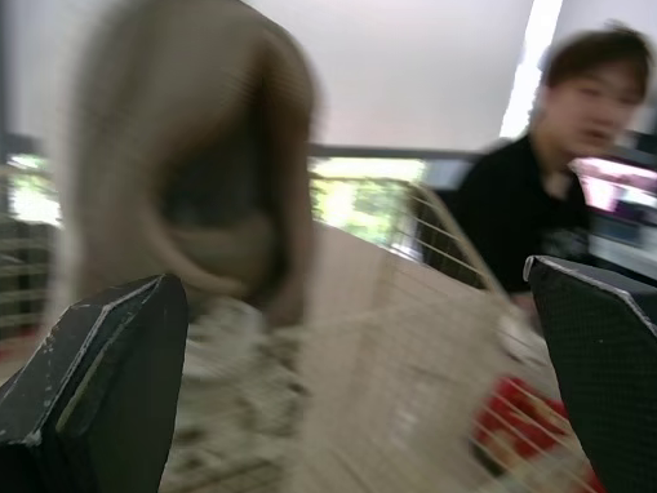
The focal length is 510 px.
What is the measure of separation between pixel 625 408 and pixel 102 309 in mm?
76

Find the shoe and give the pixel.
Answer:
(194, 163)

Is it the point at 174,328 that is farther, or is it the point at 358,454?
the point at 358,454

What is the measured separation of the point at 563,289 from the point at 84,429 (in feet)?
0.258

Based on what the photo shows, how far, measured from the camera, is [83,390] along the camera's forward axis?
60mm

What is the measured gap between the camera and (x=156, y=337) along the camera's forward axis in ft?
0.259

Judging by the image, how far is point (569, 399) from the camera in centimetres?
8.9

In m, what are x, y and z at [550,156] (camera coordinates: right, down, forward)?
(0.422, -0.172, 0.983)

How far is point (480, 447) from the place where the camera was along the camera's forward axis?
1.433 ft

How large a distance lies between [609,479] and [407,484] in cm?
34.1

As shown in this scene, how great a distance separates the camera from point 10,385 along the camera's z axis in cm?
6.1

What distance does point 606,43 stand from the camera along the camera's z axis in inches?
35.71

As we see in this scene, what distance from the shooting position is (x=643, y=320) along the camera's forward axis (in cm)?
6.9

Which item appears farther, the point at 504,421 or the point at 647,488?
the point at 504,421

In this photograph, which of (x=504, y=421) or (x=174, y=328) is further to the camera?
(x=504, y=421)

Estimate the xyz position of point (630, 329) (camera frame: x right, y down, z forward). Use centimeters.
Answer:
(4.2, 1.1, 7.1)

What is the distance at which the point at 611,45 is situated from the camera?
2.967ft
